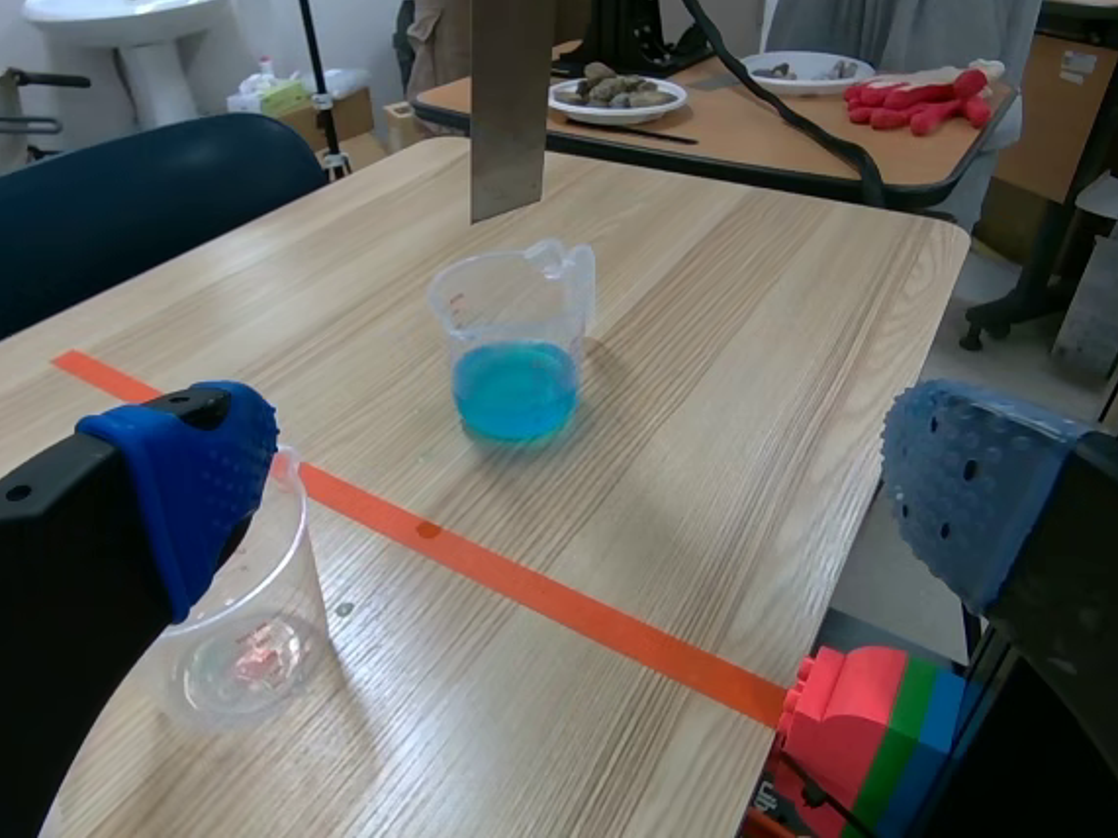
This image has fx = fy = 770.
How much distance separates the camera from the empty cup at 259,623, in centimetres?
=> Approximately 28.3 centimetres.
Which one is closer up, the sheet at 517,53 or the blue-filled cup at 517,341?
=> The sheet.
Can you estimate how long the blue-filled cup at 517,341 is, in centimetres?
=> Approximately 11.6 centimetres.
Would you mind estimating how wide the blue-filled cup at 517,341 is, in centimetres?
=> Approximately 7.7 centimetres.
